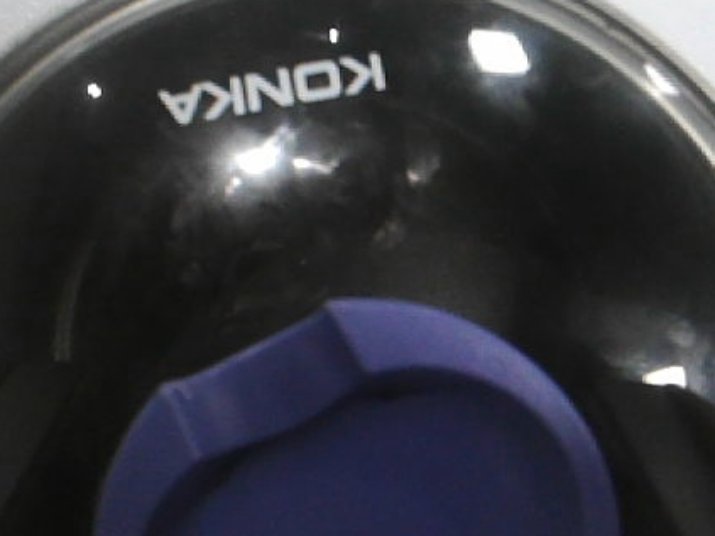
At what distance from the camera does the blue knob seen at (x=352, y=508) appear?
[A] 0.10 metres [B] 0.05 metres [C] 0.02 metres [D] 0.01 metres
[A]
Depth estimate for the surface at (x=513, y=259), please.
[A] 0.08 metres [B] 0.05 metres [C] 0.14 metres [D] 0.24 metres
[C]
Depth reading at the surface at (x=166, y=355)?
[A] 0.06 metres [B] 0.09 metres [C] 0.21 metres [D] 0.14 metres
[D]
Give the range difference of the surface at (x=604, y=92) relative to the surface at (x=404, y=322).
[A] 0.11 metres [B] 0.18 metres [C] 0.07 metres [D] 0.04 metres
[D]
